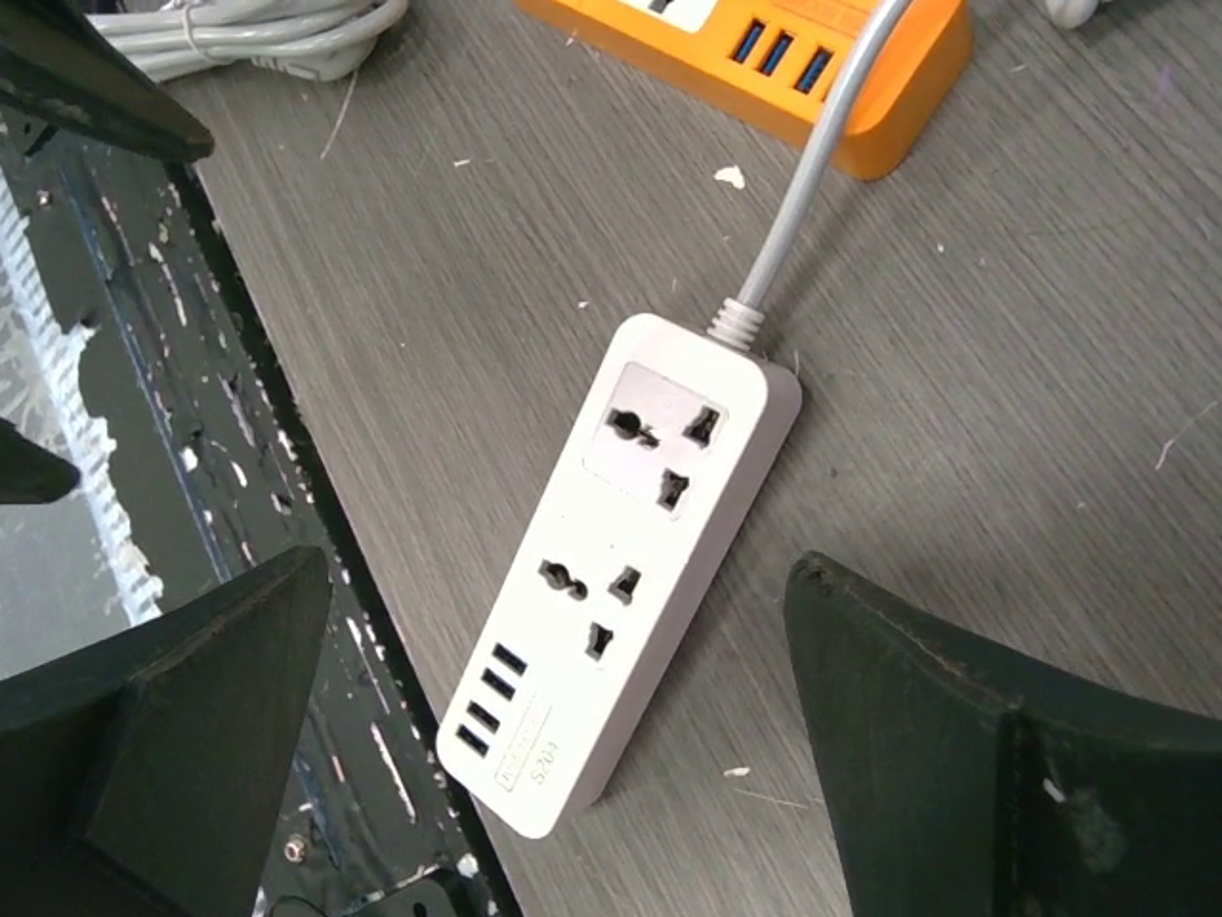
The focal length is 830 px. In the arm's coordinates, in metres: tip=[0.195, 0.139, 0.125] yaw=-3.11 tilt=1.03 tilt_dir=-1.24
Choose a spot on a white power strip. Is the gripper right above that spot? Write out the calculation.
White power strip: at (692, 409)
Going straight down, the gripper lands at: (689, 559)
Offset right in the image ≈ 0.002 m
Offset up in the image ≈ 0.040 m
Image right, in the arm's axes = (cos(yaw), sin(yaw)) = (cos(-3.11), sin(-3.11)) = (-1.000, -0.032)
Image up, in the arm's axes = (-sin(yaw), cos(yaw)) = (0.032, -1.000)
Move = offset right × image right + offset up × image up = 0.002 × (-1.000, -0.032) + 0.040 × (0.032, -1.000) = (-0.001, -0.040) m
Goal = tip + move = (0.195, 0.139) + (-0.001, -0.040) = (0.194, 0.099) m
Distance to move = √((-0.001)² + (-0.040)²) = 0.040 m
Lined up (within 0.02 m)? 0.040 ≥ 0.02, so no
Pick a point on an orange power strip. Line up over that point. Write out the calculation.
Orange power strip: at (753, 52)
Going straight down, the gripper lands at: (689, 559)
Offset right in the image ≈ 0.020 m
Offset up in the image ≈ 0.138 m
Image right, in the arm's axes = (cos(yaw), sin(yaw)) = (cos(-3.11), sin(-3.11)) = (-1.000, -0.032)
Image up, in the arm's axes = (-sin(yaw), cos(yaw)) = (0.032, -1.000)
Move = offset right × image right + offset up × image up = 0.020 × (-1.000, -0.032) + 0.138 × (0.032, -1.000) = (-0.016, -0.139) m
Goal = tip + move = (0.195, 0.139) + (-0.016, -0.139) = (0.179, 0.000) m
Distance to move = √((-0.016)² + (-0.139)²) = 0.140 m
Lined up before the move (within 0.02 m)? 0.140 ≥ 0.02, so no
